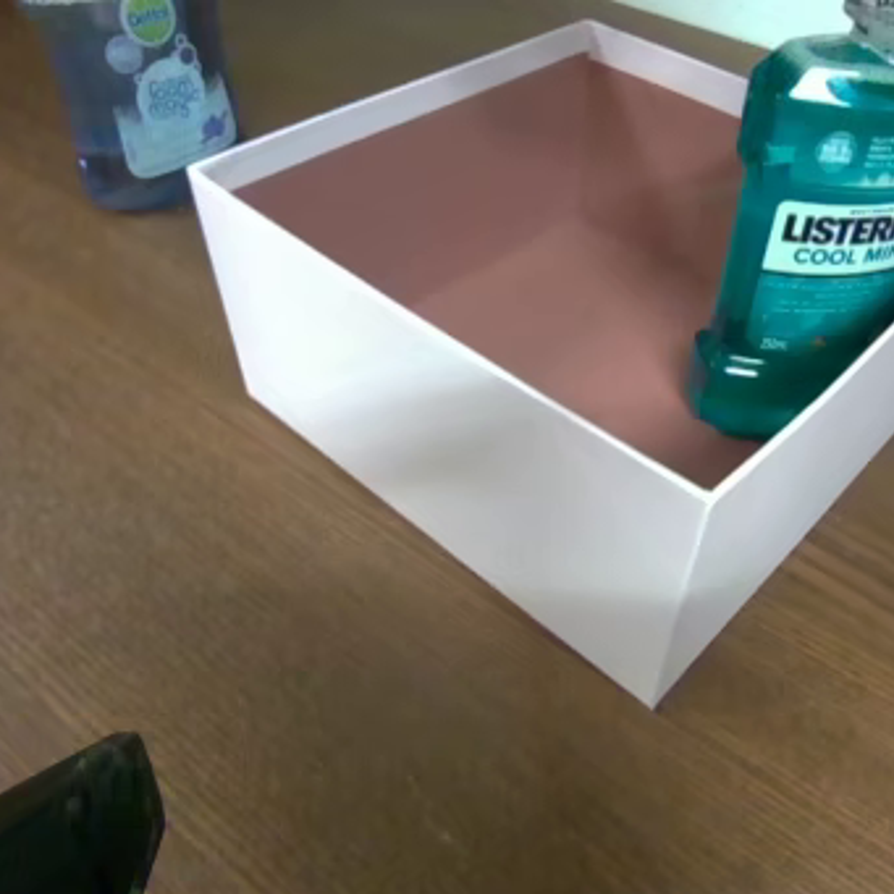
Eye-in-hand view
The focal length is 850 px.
If the end effector travels 0.23 metres straight along where it's pointed, does it stop short of the soap box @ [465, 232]?
Yes
Determine if the end effector, advanced 0.07 metres along its pointing direction, would still be short of the teal bottle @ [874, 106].
Yes
In the left-right direction, how far is the teal bottle from the fingers?
0.082 metres to the right
How much should the claw move across and up or down to aim at the soap box?
0.046 metres to the left, 0.011 metres up
Which direction, up or down in its own view, must the hand go to point right at the teal bottle?
Up
